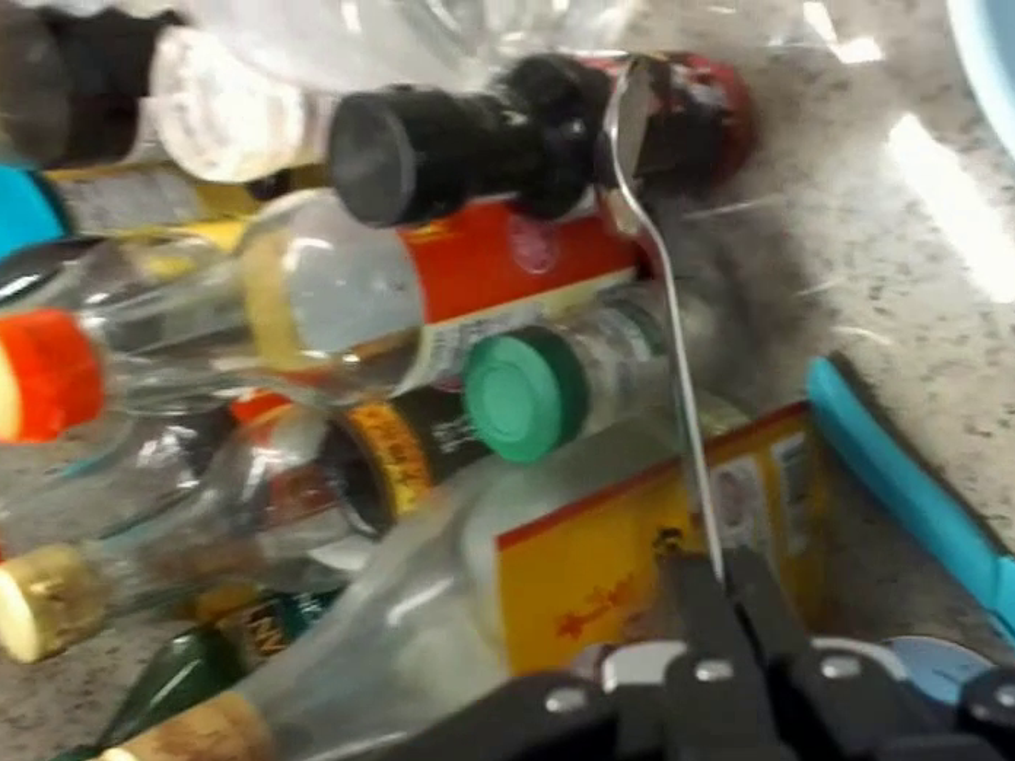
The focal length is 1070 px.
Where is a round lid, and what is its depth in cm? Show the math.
Pixel: (527, 384)
Opposite edges: (497, 338), (554, 450)
Apparent size = √((554 − 497)² + (450 − 338)²) = 126 px
True size ≈ 3.9 cm
Distance from the camera = focal length × true size ÷ apparent size = 1070 × 3.9 ÷ 126 = 33.1 cm
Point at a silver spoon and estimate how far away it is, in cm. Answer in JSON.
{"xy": [630, 99], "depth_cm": 32.0}
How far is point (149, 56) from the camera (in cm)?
40.1
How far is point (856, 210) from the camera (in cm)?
36.0
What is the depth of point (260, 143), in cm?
34.9
